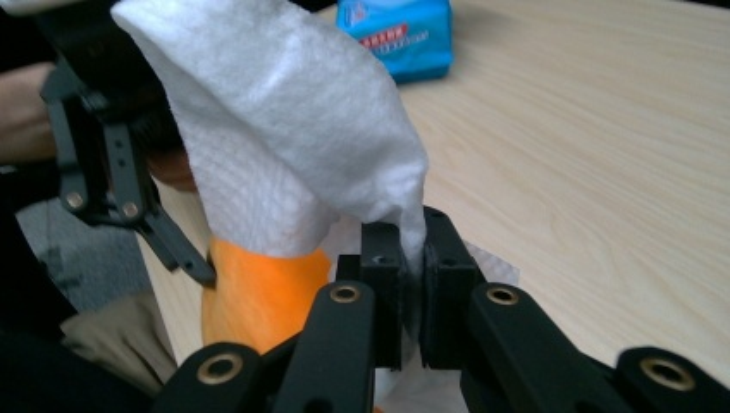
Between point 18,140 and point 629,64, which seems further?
point 629,64

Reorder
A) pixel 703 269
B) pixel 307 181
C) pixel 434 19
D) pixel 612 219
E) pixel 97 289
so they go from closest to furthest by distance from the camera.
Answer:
1. pixel 307 181
2. pixel 703 269
3. pixel 612 219
4. pixel 434 19
5. pixel 97 289

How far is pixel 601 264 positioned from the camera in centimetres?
22.5

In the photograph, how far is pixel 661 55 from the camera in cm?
35.2

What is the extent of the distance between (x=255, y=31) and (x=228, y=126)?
2.4cm

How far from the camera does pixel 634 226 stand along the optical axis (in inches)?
9.38

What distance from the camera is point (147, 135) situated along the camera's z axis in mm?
184

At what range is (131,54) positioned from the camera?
17.0 centimetres

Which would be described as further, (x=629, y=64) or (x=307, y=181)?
(x=629, y=64)

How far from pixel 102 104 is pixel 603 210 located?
296 millimetres

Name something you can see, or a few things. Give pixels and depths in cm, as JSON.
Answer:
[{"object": "white wipe", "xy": [284, 129], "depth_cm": 7.8}]

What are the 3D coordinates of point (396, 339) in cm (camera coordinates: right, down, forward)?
(0.7, 2.8, 7.7)

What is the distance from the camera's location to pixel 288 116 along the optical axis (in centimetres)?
7.7

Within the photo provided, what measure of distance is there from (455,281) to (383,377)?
3.1cm

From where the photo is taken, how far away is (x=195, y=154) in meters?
0.095

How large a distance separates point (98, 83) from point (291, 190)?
14.0cm

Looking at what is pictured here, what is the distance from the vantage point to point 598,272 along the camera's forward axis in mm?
222

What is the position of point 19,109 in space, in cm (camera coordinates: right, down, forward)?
(-22.4, -6.3, 24.2)
